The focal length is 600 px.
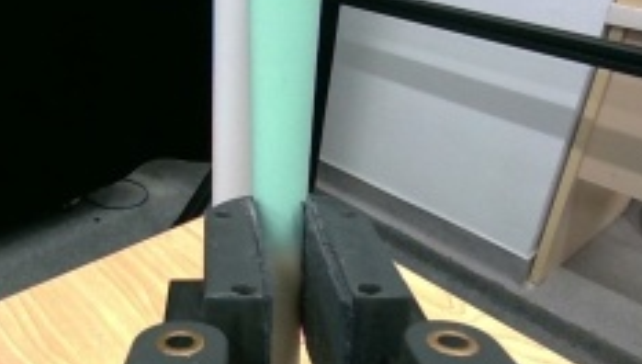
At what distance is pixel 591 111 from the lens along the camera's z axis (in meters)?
1.427

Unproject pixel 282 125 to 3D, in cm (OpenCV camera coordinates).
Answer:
(-0.6, -0.9, 9.2)

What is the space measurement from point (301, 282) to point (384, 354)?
0.029 m

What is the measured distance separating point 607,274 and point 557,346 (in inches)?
14.63

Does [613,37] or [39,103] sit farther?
[39,103]

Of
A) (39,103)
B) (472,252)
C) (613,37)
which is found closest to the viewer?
(613,37)

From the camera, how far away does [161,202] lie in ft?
5.990

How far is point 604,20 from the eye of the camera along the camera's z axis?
132.5cm

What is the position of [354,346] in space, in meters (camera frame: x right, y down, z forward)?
(0.004, 0.021, 0.078)

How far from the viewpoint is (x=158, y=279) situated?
23.53 inches

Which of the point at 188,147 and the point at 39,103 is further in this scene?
the point at 188,147

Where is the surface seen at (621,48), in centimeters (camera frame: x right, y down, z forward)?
(47.3, -21.3, 105.3)

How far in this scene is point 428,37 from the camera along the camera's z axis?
1.623 m

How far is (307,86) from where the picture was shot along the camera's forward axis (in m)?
0.091

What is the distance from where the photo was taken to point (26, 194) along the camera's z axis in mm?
1545

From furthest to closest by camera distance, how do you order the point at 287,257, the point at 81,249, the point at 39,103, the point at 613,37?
the point at 81,249, the point at 39,103, the point at 613,37, the point at 287,257

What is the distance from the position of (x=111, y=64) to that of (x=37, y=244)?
21.41 inches

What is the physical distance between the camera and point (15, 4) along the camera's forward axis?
132.2 centimetres

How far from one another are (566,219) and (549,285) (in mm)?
187

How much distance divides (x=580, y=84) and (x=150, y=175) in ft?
4.197

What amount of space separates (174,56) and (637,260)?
143.7cm

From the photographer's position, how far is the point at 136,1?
157.7 centimetres

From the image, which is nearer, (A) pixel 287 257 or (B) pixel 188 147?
(A) pixel 287 257
